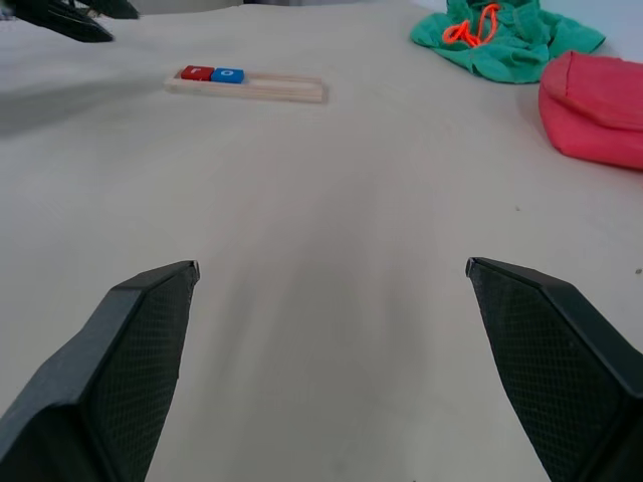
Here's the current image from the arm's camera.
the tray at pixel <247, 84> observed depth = 45.7 centimeters
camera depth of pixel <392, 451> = 16.4 centimeters
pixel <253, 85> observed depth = 45.1 centimeters
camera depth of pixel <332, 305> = 22.4 centimeters
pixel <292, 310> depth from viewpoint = 21.9 centimeters
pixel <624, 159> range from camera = 35.7 centimeters
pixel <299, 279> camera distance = 23.8 centimeters
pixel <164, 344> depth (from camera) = 7.9 centimeters
